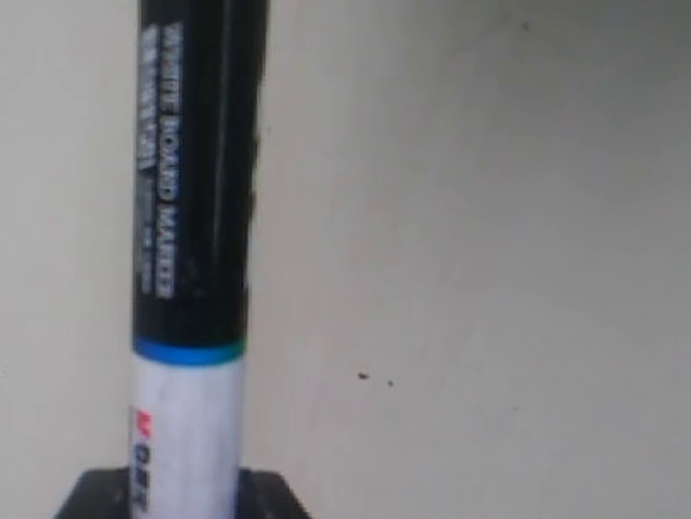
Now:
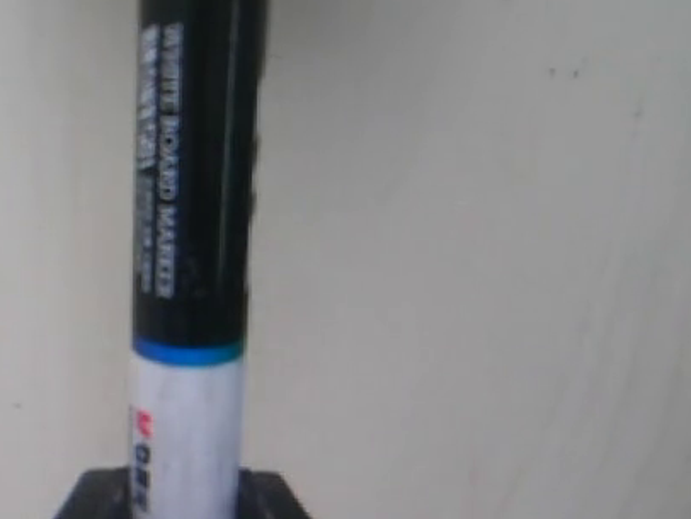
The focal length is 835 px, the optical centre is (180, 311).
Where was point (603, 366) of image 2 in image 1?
out of view
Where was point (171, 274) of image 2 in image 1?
moved
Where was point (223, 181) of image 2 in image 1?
moved
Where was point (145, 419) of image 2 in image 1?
moved
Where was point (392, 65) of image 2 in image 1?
out of view
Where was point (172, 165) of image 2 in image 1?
moved
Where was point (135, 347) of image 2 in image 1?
moved
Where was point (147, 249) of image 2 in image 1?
moved
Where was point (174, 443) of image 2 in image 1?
moved
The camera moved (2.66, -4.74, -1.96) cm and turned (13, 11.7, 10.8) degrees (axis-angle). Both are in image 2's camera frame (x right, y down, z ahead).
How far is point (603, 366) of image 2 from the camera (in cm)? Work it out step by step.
Same point in image 1: out of view, so can't triangulate
Estimated depth: about 17.3 cm
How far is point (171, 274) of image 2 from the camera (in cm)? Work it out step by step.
Same point in image 1: it moved, so can't triangulate
Estimated depth: about 9.2 cm
